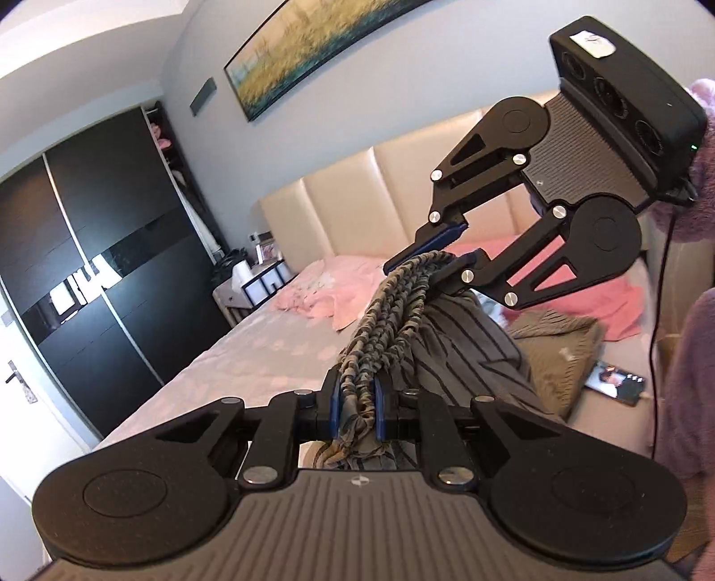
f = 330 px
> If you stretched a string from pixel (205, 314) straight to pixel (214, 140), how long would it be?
approximately 1.26 metres
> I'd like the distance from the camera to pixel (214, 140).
approximately 1.85 metres
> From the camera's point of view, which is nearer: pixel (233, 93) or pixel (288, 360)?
pixel (288, 360)
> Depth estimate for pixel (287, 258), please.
approximately 1.90 metres
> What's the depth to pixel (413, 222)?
approximately 1.24 metres
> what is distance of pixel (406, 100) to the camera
approximately 1.02 metres
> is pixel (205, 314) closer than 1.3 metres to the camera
no
